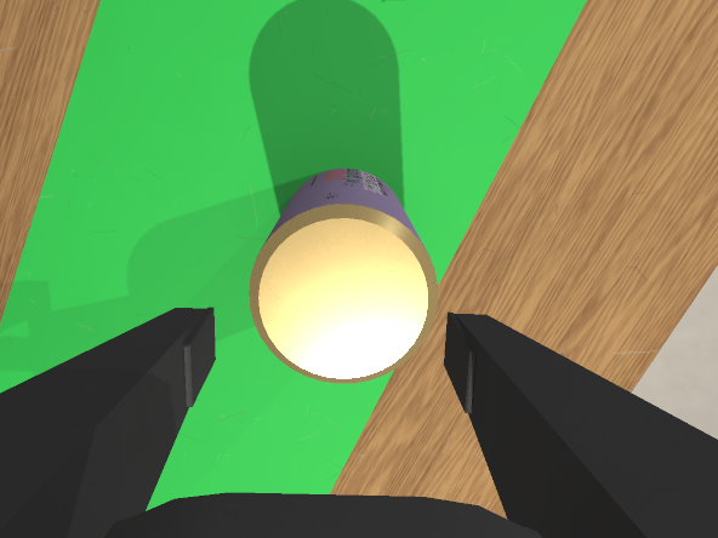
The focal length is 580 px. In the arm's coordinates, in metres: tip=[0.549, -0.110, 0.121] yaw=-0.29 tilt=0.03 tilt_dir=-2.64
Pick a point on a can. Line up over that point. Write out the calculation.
Can: pixel (343, 281)
Where the gripper would land: (333, 287)
Gap right in the image ~ 0.004 m
Gap up in the image ~ 0.002 m
Image right, in the arm's axes = (cos(yaw), sin(yaw)) = (cos(-0.29), sin(-0.29)) = (0.958, -0.286)
Image up, in the arm's axes = (-sin(yaw), cos(yaw)) = (0.286, 0.958)
Move = gap right * image right + gap up * image up = 0.004 * (0.958, -0.286) + 0.002 * (0.286, 0.958) = (0.004, 0.001) m
Goal = tip + move = (0.549, -0.110) + (0.004, 0.001) = (0.553, -0.109) m
Distance to move = sqrt(0.004**2 + 0.001**2) = 0.004 m
Lined up to begin with (within 0.02 m)? 0.004 < 0.02, so yes
